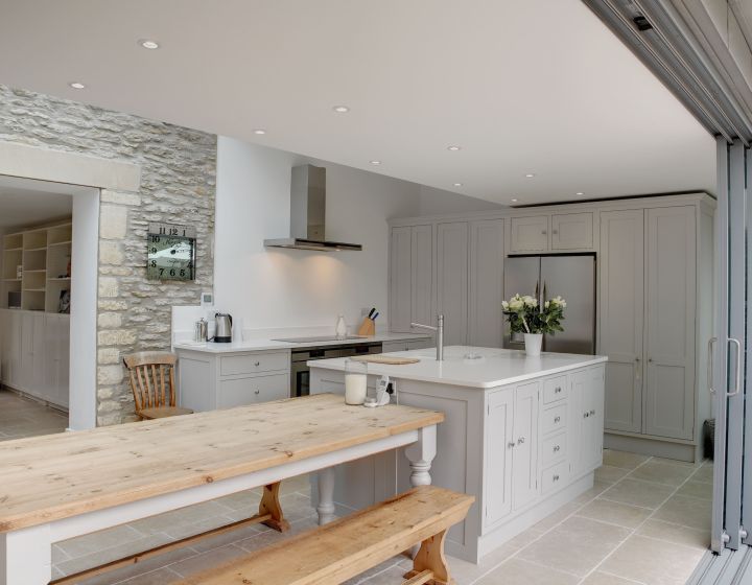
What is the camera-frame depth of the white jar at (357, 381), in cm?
312.1
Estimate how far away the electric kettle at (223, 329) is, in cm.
539.8
